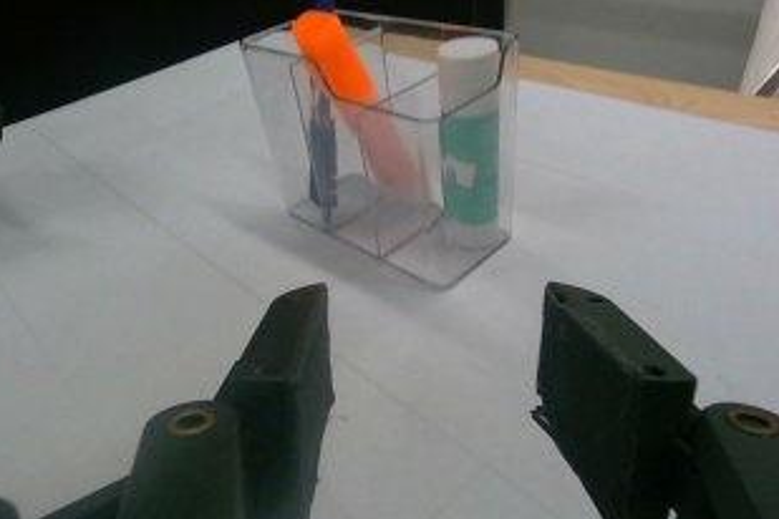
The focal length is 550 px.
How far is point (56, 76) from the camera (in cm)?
101.9
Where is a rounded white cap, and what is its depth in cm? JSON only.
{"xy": [467, 54], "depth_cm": 22.2}
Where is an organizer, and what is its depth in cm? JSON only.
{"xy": [397, 162], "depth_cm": 23.0}
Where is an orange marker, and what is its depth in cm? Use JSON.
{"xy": [323, 39], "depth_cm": 22.4}
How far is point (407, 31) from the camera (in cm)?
26.4
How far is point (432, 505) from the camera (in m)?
0.183
